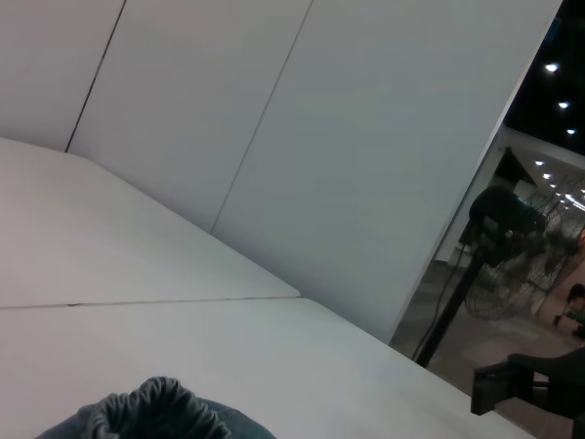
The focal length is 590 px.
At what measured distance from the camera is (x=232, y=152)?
106.8 cm

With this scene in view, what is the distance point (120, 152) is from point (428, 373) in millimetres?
719

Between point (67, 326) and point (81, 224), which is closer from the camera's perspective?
point (67, 326)

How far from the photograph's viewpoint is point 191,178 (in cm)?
110.2

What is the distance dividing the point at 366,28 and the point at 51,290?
65.9cm

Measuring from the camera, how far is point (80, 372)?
437mm

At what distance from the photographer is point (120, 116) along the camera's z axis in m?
1.169

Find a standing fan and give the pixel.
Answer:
(501, 240)

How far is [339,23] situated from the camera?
99.5cm

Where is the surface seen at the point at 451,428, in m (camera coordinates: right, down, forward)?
(0.174, 0.229, 0.656)

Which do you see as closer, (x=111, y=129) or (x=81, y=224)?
(x=81, y=224)

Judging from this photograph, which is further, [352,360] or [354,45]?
[354,45]

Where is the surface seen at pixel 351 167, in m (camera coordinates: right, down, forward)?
(0.095, -0.084, 0.962)

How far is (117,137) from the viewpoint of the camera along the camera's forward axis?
117.3cm

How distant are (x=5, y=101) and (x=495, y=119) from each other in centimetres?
80.9

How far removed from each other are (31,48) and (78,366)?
0.768 meters

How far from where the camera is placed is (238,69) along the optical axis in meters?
1.069

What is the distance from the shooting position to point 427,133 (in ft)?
2.998
